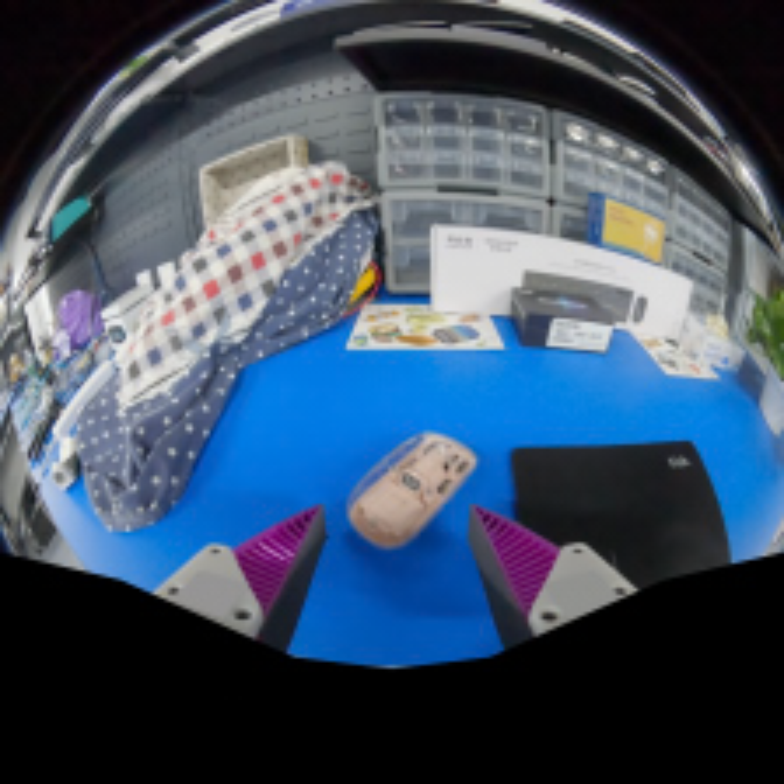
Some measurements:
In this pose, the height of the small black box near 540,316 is 6 centimeters.
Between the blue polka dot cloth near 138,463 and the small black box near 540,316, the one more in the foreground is the blue polka dot cloth.
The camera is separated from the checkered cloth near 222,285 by 32 centimeters.
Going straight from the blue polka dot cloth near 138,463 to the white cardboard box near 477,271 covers 50 centimeters.
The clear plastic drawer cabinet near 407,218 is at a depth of 45 centimeters.
